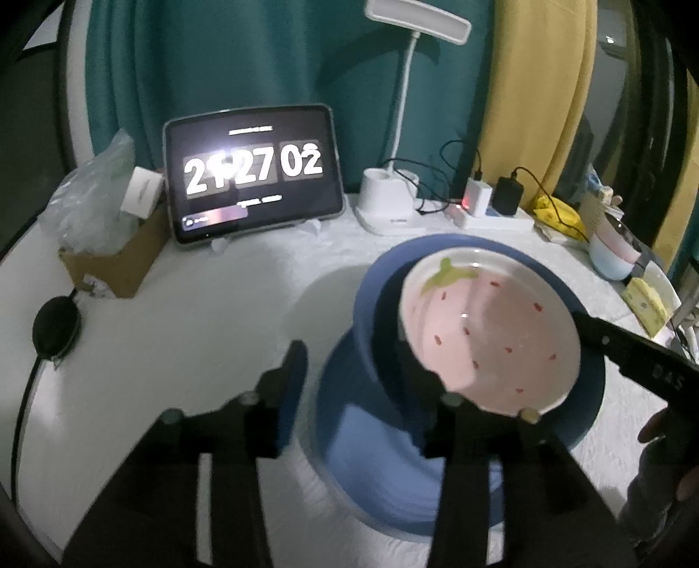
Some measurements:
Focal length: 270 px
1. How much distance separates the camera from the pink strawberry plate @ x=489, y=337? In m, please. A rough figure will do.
0.18 m
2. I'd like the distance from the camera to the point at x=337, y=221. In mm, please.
396 mm
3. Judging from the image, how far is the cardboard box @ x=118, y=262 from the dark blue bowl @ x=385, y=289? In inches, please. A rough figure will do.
11 in
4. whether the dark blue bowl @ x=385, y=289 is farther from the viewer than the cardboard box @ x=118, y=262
no
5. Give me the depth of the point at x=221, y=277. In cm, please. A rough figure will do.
28 cm
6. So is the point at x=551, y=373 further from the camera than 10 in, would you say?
no
